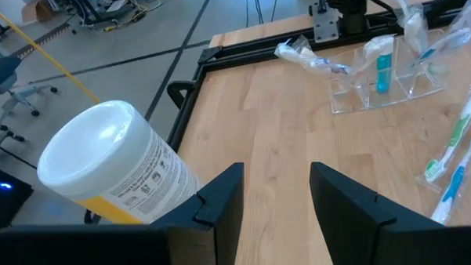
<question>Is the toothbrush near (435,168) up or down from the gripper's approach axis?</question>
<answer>Down</answer>
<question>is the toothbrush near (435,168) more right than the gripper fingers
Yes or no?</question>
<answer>Yes</answer>
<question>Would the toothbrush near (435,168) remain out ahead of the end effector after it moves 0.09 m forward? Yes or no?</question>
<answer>Yes</answer>
